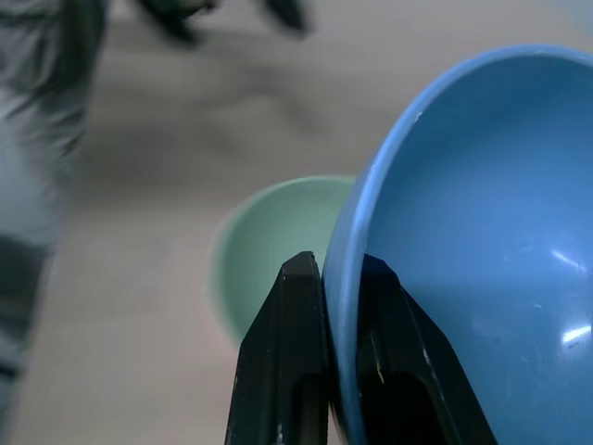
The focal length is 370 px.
The point at (498, 211) is how far from the camera? Use millimetres. Just the number.
Answer: 133
Which is farther out, the point at (447, 260) or the point at (271, 306)?
Answer: point at (447, 260)
Length of the straight line joining the point at (534, 343) and the point at (498, 211)? Use millimetres. Just the number.
Answer: 49
Pick the farther one: the point at (473, 215) or the point at (568, 66).
Answer: point at (473, 215)
dist the point at (271, 306) to the point at (473, 215)? Use millimetres. Just the number.
Answer: 92
Given the point at (47, 284) and the point at (534, 343), return the one closer to the camera.
Answer: point at (534, 343)
How much is the distance from the point at (447, 260) to the point at (568, 66)? Use millimetres. Just the number.
Answer: 67
